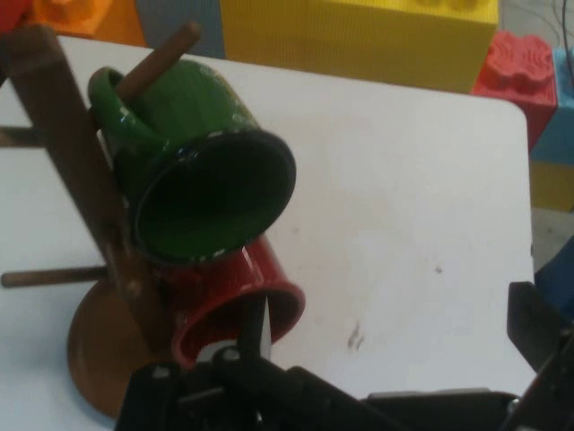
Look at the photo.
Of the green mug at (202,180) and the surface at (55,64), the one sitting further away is the green mug at (202,180).
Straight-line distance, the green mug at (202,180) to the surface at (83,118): 101 mm.
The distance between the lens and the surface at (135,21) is 1023 mm.
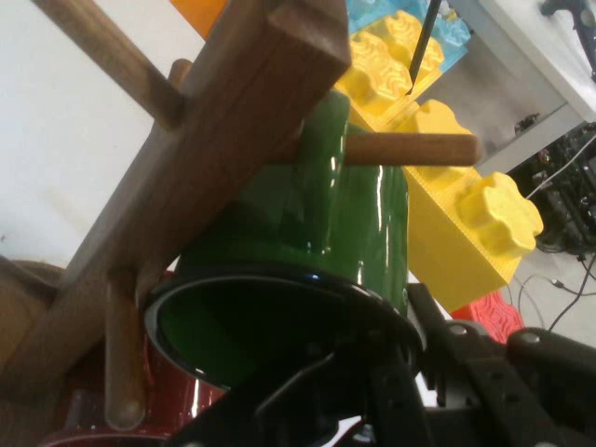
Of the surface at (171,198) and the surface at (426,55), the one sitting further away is the surface at (426,55).
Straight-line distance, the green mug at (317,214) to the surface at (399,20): 960 mm.
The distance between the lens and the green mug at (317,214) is 138 mm.
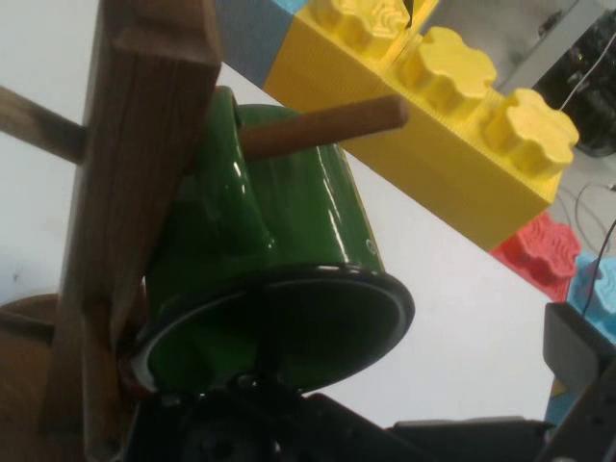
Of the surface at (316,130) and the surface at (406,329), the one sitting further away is the surface at (406,329).
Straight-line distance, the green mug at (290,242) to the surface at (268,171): 25 mm.
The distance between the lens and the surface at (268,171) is 172 mm.
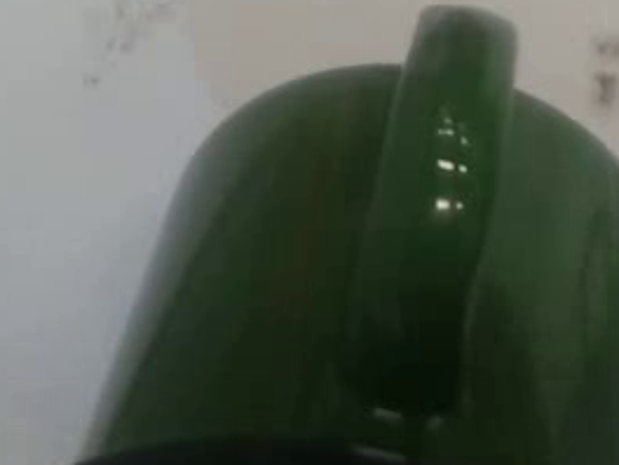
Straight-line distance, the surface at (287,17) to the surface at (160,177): 49 mm.
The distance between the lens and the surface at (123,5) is 341 mm.
